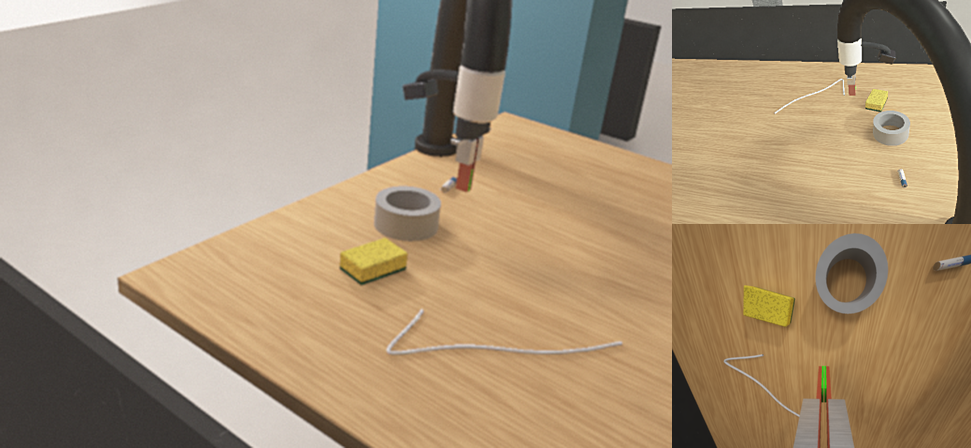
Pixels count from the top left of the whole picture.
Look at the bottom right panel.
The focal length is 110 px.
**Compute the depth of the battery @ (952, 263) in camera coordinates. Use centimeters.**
Around 18.1 cm.

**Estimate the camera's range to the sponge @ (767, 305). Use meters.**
That's 0.208 m.

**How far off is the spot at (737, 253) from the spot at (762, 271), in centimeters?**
Best guess: 5.4 cm.

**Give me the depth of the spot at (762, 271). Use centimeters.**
The spot at (762, 271) sits about 21.6 cm away.

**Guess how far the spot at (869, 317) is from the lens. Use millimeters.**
The depth is 233 mm.

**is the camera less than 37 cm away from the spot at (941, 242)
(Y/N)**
Y

